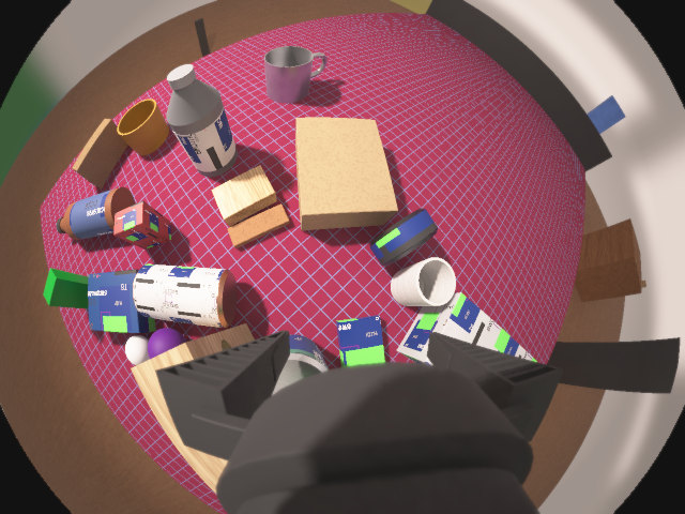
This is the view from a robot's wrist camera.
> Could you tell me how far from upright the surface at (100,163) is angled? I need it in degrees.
0 deg.
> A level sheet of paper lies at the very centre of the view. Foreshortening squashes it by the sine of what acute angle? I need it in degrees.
74 deg.
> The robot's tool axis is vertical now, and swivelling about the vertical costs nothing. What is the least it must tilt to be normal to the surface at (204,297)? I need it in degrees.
1 deg.
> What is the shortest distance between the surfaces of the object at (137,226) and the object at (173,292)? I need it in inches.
1.4 inches.
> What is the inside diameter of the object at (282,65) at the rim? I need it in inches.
3.1 inches.
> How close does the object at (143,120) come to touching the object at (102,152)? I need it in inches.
0.7 inches.
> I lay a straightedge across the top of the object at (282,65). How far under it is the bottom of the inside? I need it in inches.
3.1 inches.
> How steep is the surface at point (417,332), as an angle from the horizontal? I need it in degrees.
90 deg.
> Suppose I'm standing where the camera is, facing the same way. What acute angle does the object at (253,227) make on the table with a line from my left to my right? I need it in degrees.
28 deg.
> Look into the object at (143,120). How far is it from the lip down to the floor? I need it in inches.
2.3 inches.
